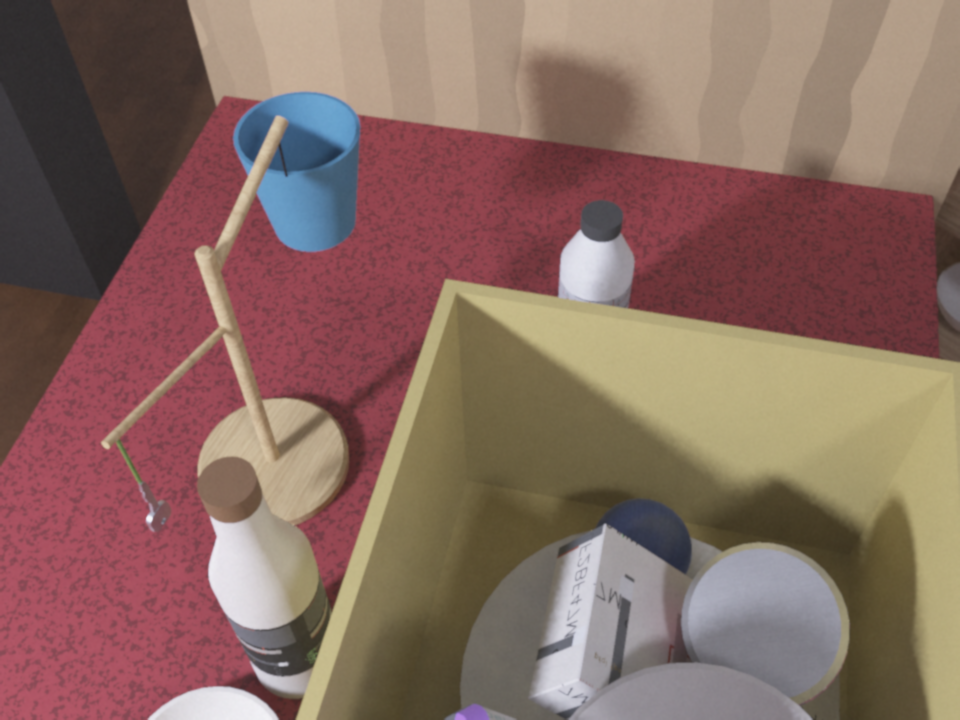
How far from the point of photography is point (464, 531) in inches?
30.09

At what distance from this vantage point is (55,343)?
2090 mm

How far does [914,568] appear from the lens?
583 mm

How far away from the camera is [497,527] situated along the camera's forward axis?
0.766 meters

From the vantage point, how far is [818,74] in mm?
900

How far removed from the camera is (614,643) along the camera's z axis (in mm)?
546

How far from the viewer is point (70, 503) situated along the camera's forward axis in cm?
78.9

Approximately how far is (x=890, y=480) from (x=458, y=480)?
0.291 meters

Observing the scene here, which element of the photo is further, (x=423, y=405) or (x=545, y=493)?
(x=545, y=493)

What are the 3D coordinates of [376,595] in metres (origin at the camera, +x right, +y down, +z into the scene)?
(-0.054, 0.123, 0.546)

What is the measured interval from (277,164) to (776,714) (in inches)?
19.43

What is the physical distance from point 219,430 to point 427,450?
25.9 centimetres

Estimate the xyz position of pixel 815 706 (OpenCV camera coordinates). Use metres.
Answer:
(0.199, 0.206, 0.617)

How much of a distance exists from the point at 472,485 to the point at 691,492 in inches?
6.47

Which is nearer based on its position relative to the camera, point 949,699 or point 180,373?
point 949,699

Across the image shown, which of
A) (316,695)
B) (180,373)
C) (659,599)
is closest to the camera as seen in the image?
(316,695)

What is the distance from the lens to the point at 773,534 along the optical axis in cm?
75.0
